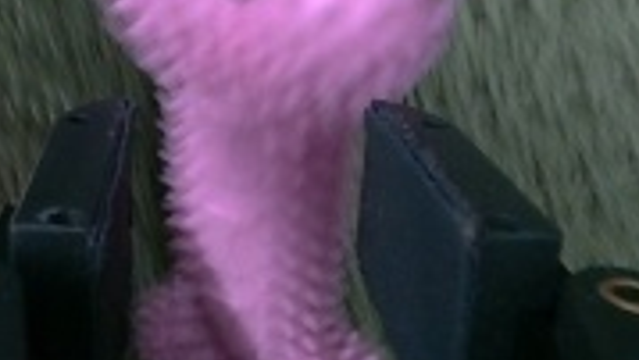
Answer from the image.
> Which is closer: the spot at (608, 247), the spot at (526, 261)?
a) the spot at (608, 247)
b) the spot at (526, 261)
b) the spot at (526, 261)
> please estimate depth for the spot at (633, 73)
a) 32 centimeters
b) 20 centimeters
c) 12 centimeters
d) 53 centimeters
b) 20 centimeters
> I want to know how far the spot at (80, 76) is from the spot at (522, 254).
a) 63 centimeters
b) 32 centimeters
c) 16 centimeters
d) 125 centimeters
c) 16 centimeters
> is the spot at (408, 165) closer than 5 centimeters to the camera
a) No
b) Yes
a) No
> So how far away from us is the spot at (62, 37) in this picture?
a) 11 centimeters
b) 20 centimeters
b) 20 centimeters
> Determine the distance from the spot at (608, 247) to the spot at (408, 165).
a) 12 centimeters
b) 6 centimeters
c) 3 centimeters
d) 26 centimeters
a) 12 centimeters
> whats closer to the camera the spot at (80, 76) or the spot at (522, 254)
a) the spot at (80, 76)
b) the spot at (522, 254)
b) the spot at (522, 254)
